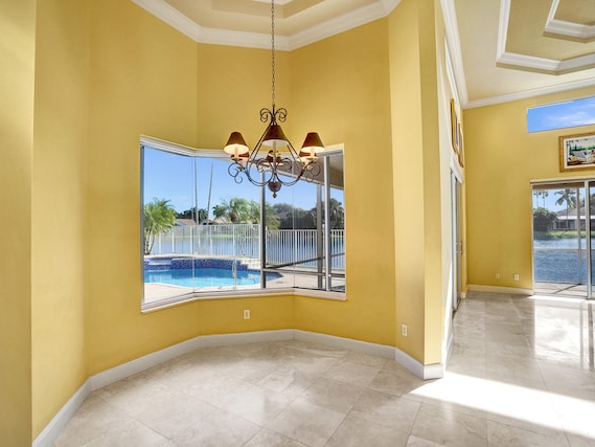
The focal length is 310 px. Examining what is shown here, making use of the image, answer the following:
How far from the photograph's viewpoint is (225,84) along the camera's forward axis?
148 inches

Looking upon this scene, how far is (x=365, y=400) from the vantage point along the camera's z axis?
8.45 feet

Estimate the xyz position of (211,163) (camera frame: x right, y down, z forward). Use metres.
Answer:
(-1.07, -0.74, 3.76)

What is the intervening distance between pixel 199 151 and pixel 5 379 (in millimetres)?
3047

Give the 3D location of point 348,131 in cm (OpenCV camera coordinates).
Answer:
(59, -108, 362)

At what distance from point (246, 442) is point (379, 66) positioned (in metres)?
3.72

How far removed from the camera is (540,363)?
3.29m

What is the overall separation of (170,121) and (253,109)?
1030 millimetres

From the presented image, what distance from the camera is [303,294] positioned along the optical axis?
154 inches

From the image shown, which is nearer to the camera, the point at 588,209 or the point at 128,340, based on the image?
the point at 128,340

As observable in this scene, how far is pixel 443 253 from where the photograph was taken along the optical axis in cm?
321

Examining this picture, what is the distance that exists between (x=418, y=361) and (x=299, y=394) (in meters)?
1.21

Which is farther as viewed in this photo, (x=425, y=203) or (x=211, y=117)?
(x=211, y=117)

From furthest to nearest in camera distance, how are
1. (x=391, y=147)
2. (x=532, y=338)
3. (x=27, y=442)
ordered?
(x=532, y=338) > (x=391, y=147) > (x=27, y=442)

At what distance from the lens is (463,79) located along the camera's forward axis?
18.0 ft

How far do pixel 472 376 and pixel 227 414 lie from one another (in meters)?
2.31

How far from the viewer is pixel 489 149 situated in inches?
256

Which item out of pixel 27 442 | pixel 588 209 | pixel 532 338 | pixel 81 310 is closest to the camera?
pixel 27 442

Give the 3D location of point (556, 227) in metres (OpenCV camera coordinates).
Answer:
(4.95, 0.08, 6.05)

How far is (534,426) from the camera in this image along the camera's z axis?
7.43 feet

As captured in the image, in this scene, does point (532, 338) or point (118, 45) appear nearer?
point (118, 45)

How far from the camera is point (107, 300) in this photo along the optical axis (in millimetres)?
2775

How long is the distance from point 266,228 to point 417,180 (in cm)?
197
